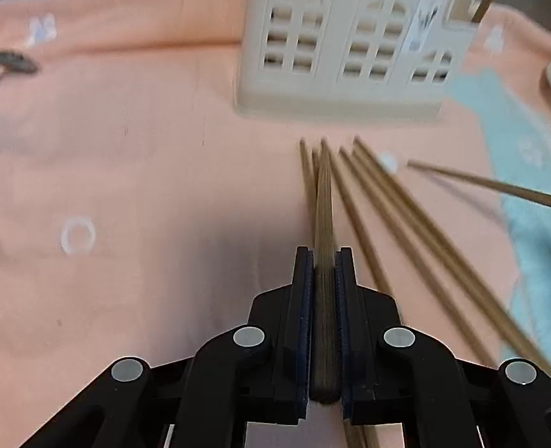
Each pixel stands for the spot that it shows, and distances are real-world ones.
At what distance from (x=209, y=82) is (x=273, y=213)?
0.151 m

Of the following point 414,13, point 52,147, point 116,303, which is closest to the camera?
point 116,303

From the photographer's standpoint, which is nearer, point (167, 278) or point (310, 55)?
point (167, 278)

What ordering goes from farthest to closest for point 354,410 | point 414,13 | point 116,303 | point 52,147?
point 52,147, point 414,13, point 116,303, point 354,410

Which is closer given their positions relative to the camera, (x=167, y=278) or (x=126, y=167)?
(x=167, y=278)

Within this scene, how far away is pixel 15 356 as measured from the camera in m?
0.180

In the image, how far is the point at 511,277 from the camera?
251mm

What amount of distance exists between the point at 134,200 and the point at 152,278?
0.195 ft

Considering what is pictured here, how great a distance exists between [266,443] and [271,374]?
0.135 metres

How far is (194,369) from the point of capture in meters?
0.070

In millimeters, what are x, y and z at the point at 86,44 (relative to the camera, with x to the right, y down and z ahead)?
(-193, -166, 327)

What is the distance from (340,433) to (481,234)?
0.599 feet

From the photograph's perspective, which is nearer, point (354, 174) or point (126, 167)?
point (126, 167)

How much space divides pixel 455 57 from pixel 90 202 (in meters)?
0.305

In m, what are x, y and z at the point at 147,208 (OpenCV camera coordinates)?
(-0.085, -0.008, 0.252)

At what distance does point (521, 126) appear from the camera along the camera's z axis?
364 mm

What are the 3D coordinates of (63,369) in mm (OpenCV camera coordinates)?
(-117, 84, 184)

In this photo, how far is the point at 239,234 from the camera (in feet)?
0.822

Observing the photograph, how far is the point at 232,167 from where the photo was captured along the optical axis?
0.282 m

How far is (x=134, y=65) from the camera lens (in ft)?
1.094

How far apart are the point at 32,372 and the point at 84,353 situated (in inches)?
1.38

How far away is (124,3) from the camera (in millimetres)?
325

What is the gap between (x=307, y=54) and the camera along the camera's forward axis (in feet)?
0.884
